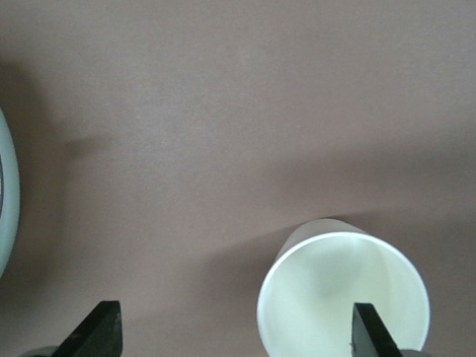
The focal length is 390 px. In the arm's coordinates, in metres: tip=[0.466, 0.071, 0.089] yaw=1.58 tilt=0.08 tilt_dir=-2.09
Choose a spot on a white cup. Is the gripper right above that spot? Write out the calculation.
White cup: pixel (331, 267)
Going straight down, the gripper lands at: (256, 262)
Gap right in the image ≈ 0.049 m
Gap up in the image ≈ -0.002 m
Image right, in the arm's axes = (cos(yaw), sin(yaw)) = (cos(1.58), sin(1.58)) = (-0.009, 1.000)
Image up, in the arm's axes = (-sin(yaw), cos(yaw)) = (-1.000, -0.009)
Move = gap right * image right + gap up * image up = 0.049 * (-0.009, 1.000) + (-0.002) * (-1.000, -0.009) = (0.002, 0.049) m
New position = tip + move = (0.466, 0.071) + (0.002, 0.049) = (0.468, 0.120) m
Length of the move = sqrt(0.002^2 + 0.049^2) = 0.049 m
Lined up (within 0.02 m)? 0.049 >= 0.02, so no
